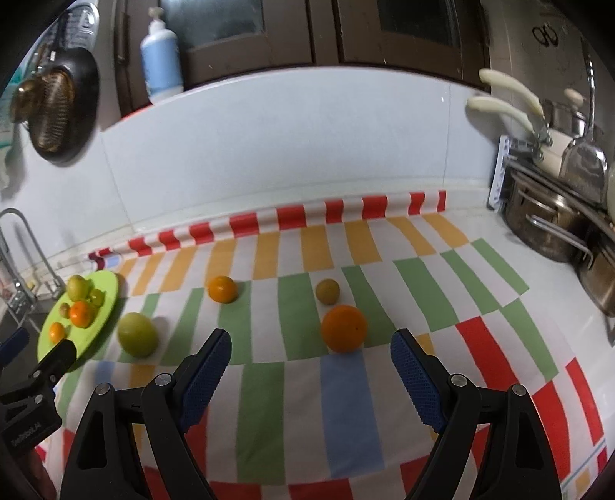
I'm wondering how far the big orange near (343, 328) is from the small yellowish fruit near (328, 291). 59 millimeters
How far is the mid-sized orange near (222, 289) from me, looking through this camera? 247 millimeters
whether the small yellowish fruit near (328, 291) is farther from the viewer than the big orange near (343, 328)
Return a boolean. true
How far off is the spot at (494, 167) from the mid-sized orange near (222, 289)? 549 millimeters
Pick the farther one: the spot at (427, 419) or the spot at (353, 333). the spot at (353, 333)
